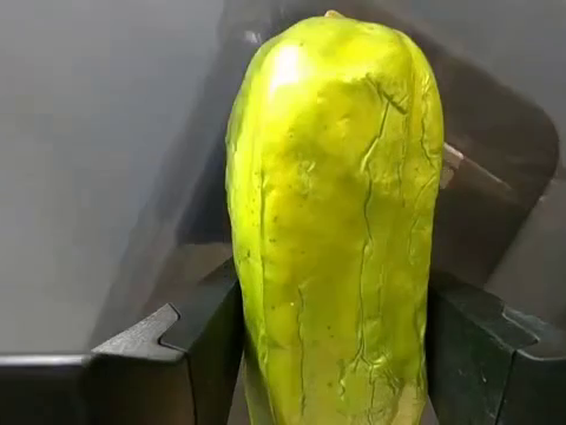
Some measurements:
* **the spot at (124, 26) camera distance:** 0.119m
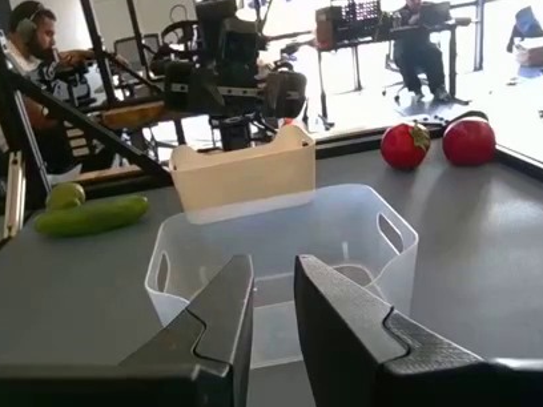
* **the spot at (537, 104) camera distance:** 3.504m
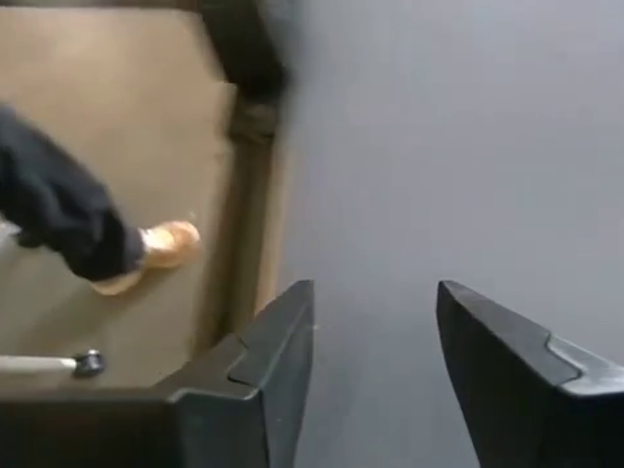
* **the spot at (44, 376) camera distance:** 0.134m
